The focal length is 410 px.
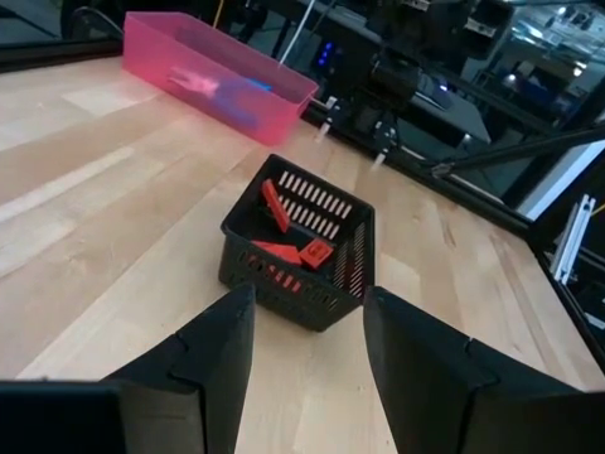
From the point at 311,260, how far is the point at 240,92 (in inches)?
10.73

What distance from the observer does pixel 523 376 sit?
6.3cm

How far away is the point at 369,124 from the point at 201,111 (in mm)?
308

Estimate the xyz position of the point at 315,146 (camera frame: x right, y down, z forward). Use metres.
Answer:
(0.020, -0.126, 0.648)

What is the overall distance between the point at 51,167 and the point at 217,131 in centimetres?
23.8

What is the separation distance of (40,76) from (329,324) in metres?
0.405

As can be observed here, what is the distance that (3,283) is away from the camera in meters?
0.217

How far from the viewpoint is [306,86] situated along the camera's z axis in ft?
2.252

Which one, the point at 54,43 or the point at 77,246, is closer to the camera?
the point at 77,246

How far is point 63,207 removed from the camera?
286 mm

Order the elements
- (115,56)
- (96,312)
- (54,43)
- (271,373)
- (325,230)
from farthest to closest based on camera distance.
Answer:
(115,56), (54,43), (325,230), (271,373), (96,312)

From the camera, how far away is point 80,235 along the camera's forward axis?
0.894 ft

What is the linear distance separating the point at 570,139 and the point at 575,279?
0.264 metres

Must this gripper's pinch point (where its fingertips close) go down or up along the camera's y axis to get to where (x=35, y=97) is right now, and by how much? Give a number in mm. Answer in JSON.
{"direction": "up", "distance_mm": 148}

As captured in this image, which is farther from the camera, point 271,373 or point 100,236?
point 100,236

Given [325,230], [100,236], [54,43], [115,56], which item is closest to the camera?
[100,236]

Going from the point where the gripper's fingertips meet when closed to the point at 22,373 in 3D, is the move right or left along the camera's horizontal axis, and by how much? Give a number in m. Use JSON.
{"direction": "left", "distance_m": 0.138}

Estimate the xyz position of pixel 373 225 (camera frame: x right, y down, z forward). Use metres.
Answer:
(0.063, -0.002, 0.371)

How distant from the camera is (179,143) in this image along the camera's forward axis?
44.9 centimetres

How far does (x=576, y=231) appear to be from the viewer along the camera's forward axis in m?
0.688

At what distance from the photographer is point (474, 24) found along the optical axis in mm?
483

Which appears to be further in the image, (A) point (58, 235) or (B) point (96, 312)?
(A) point (58, 235)

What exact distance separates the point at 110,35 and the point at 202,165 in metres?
0.305

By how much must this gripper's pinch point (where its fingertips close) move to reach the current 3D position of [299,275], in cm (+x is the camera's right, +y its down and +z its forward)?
(-0.4, 1.2, 15.7)

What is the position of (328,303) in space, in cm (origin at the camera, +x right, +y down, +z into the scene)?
(1.7, 5.2, 27.9)

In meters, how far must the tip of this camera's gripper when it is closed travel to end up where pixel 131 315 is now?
0.173

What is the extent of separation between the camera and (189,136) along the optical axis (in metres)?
0.473
